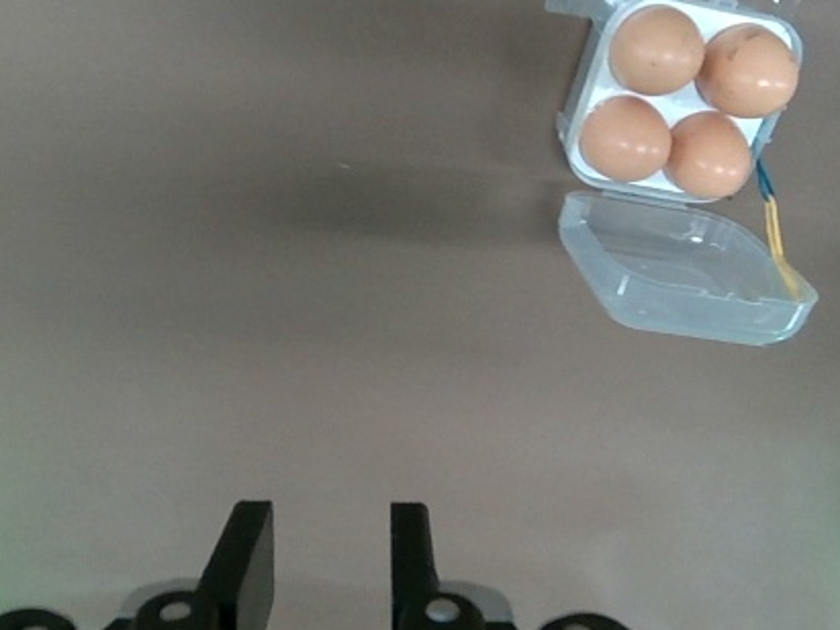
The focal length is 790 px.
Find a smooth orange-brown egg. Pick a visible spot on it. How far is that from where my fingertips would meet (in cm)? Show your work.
Where the fingertips would meet: pixel (330, 550), depth ~ 16.4 cm
Smooth orange-brown egg: pixel (626, 133), depth ~ 38.3 cm
Forward = object depth - fingertip depth = 38.3 - 16.4 = 21.9 cm
Right of the fingertips ~ 13.0 cm
Down from the fingertips ~ -11.9 cm
Straight-line distance = sqrt(forward**2 + right**2 + down**2) = sqrt(21.9**2 + 13.0**2 + (-11.9)**2) = 28.1 cm
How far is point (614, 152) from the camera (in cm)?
38.6
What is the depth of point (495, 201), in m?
0.454
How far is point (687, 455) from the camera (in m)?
0.566
